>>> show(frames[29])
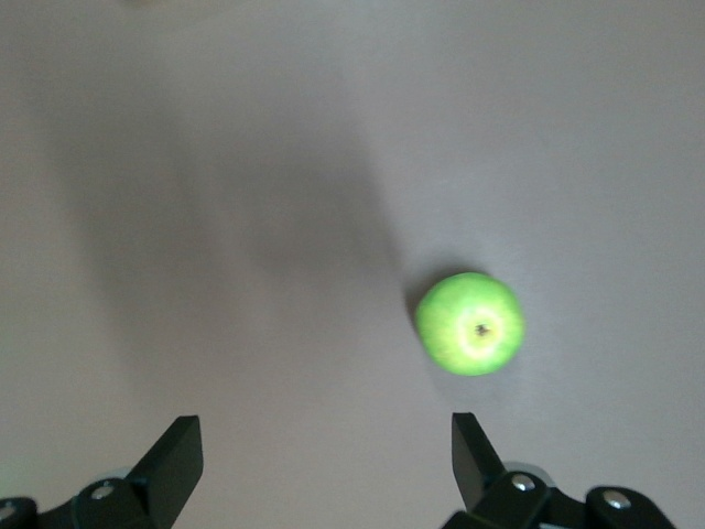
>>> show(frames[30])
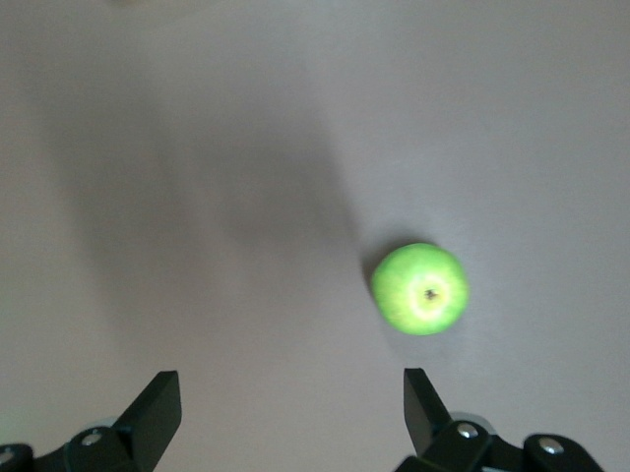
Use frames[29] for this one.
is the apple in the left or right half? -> right
